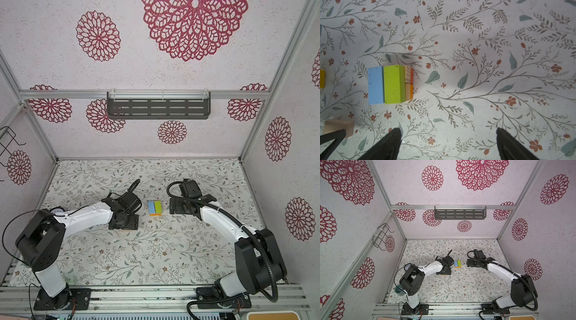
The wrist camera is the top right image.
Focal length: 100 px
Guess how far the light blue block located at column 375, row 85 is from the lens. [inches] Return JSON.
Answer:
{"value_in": 6.8}
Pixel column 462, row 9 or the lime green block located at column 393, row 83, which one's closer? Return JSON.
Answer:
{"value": "lime green block located at column 393, row 83"}
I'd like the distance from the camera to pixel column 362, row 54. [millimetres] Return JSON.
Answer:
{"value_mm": 234}
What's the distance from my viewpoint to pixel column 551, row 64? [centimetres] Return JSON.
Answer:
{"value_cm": 16.9}
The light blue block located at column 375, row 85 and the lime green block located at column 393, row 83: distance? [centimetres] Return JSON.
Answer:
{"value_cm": 3.4}
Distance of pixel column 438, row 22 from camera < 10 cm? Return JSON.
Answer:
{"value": false}
